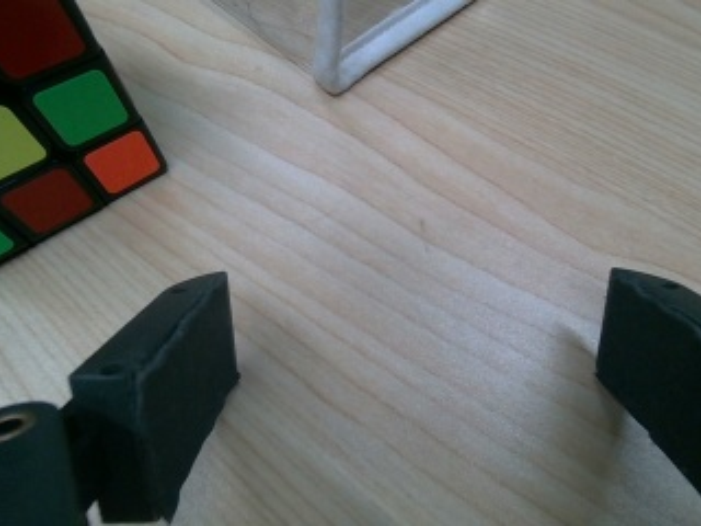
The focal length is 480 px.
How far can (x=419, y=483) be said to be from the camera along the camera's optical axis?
9.1 cm

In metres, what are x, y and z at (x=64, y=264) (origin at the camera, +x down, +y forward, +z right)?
(0.000, 0.119, -0.069)

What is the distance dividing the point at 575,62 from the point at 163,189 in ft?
0.42

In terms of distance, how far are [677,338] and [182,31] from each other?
166 mm

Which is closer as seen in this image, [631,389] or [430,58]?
[631,389]

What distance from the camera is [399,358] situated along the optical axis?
0.10m

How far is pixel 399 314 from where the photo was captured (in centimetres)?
10.8

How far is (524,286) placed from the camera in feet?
0.36

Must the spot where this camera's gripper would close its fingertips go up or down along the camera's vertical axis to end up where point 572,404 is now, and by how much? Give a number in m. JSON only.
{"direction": "down", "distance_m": 0.023}

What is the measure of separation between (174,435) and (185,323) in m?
0.01

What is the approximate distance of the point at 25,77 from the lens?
0.303 feet

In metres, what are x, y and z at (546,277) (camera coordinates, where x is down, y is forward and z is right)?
(0.003, 0.111, 0.047)

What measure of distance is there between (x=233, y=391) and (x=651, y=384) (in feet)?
0.26

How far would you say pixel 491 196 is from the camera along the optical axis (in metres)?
0.12

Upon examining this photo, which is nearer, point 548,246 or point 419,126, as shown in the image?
point 548,246

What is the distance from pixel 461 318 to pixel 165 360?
0.07m

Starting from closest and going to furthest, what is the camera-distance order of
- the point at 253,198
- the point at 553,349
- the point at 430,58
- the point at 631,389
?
the point at 631,389 < the point at 553,349 < the point at 253,198 < the point at 430,58

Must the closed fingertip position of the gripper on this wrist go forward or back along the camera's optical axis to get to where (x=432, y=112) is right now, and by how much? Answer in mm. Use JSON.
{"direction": "forward", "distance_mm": 27}

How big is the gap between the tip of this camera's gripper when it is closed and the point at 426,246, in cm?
1.2

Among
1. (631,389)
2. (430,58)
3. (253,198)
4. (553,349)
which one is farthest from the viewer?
(430,58)

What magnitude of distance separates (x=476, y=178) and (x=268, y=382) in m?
0.07

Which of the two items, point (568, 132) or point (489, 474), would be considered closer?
point (489, 474)

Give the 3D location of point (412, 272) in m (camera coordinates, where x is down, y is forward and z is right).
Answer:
(0.002, 0.113, 0.015)

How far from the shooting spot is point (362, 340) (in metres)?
0.10

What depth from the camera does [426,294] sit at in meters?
0.11

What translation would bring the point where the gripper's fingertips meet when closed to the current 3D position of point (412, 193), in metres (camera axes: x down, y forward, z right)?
(-0.025, 0.013, 0.001)

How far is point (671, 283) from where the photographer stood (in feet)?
0.25
